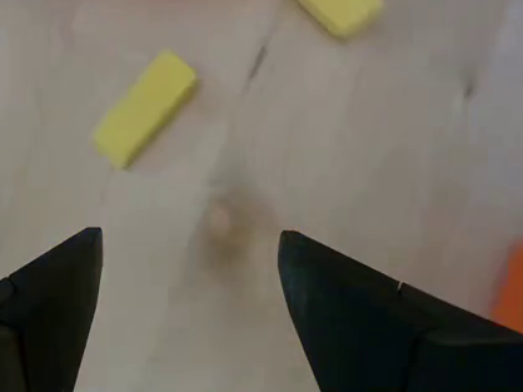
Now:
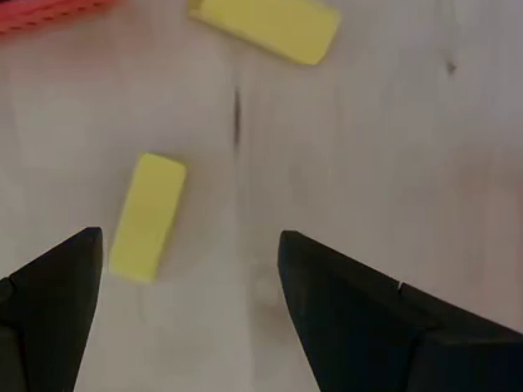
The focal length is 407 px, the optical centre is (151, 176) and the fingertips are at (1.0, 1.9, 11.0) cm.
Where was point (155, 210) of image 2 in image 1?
[152, 102]
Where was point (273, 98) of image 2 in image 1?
[297, 56]
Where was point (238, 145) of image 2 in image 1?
[251, 81]
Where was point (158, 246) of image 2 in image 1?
[141, 134]
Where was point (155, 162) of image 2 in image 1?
[171, 60]
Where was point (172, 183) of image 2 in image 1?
[178, 83]
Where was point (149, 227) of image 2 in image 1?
[142, 113]
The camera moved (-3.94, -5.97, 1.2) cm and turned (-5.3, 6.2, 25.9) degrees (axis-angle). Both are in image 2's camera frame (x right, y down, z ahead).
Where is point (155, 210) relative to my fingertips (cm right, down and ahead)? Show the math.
Same point in image 1: (152, 102)
Lens distortion: small
With the camera's turn undone = (152, 102) rotated by (5.3, -6.2, -25.9) degrees = (67, 80)
Parallax in y = 80 − 210 = -130 px
Pixels from centre = 80 − 176 = -96 px
Depth = (focal length × move down − pixels from centre × move ahead) ÷ parallax = (407 × (-5.97) − (-96) × 1.2) ÷ (-130) = (-2429.79 − (-115.2)) ÷ (-130) = -2314.59 ÷ (-130) = 17.8 cm
Right of the camera = (x − centre x) × depth ÷ focal length = (155 − 151) × 17.8 ÷ 407 = 0.2 cm
Down from the camera = (y − centre y) × depth ÷ focal length = (210 − 176) × 17.8 ÷ 407 = 1.5 cm
From the fingertips = (right, down, depth) − fingertips = (0.2, 1.5, 17.8) − (1.0, 1.9, 11.0) = (-0.8, -0.4, 6.8) cm
Between the fingers? no
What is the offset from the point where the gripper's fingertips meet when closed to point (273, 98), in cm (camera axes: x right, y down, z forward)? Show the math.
Same point in image 1: (297, 56)
Lens distortion: small
With the camera's turn undone = (297, 56) rotated by (5.3, -6.2, -25.9) degrees = (179, -25)
Parallax in y = -25 − 98 = -123 px
Pixels from centre = -25 − 176 = -201 px
Depth = (focal length × move down − pixels from centre × move ahead) ÷ parallax = (407 × (-5.97) − (-201) × 1.2) ÷ (-123) = (-2429.79 − (-241.2)) ÷ (-123) = -2188.59 ÷ (-123) = 17.8 cm
Right of the camera = (x − centre x) × depth ÷ focal length = (273 − 151) × 17.8 ÷ 407 = 5.3 cm
Down from the camera = (y − centre y) × depth ÷ focal length = (98 − 176) × 17.8 ÷ 407 = -3.4 cm
From the fingertips = (right, down, depth) − fingertips = (5.3, -3.4, 17.8) − (1.0, 1.9, 11.0) = (4.3, -5.3, 6.8) cm
Between the fingers? no
